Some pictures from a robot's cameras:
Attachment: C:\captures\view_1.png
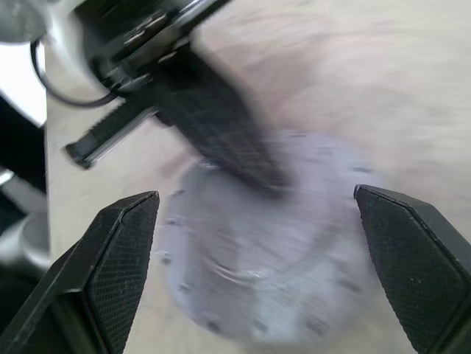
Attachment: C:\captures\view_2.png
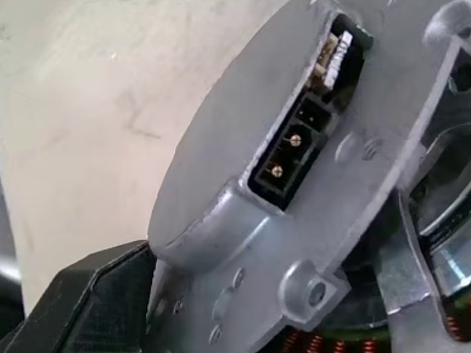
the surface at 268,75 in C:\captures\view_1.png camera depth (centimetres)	20.7
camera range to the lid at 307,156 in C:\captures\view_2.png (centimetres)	6.6
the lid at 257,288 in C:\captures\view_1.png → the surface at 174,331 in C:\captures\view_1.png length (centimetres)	4.8
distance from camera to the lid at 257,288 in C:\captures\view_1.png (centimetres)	10.0
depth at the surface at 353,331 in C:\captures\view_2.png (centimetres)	6.4
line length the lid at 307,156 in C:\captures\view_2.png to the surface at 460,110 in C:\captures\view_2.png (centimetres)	2.2
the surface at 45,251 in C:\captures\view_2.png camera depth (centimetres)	14.8
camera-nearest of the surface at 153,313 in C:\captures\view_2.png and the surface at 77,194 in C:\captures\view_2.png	surface at 153,313 in C:\captures\view_2.png
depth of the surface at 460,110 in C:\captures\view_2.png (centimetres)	6.5
